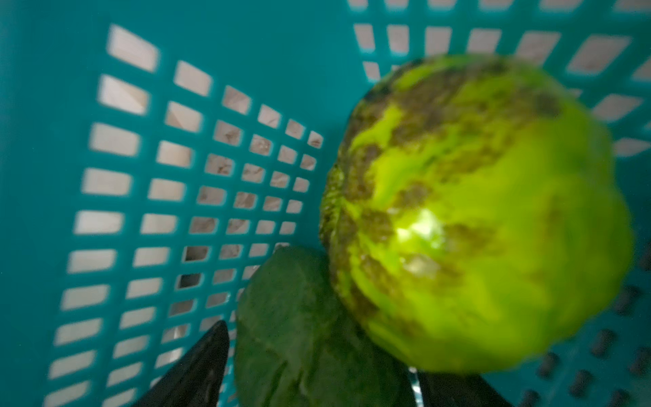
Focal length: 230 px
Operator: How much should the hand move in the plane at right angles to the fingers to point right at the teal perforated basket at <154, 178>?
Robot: 4.9 centimeters left, 6.2 centimeters up
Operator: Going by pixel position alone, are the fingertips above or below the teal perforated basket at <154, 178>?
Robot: below
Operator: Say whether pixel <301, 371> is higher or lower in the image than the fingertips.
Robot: lower
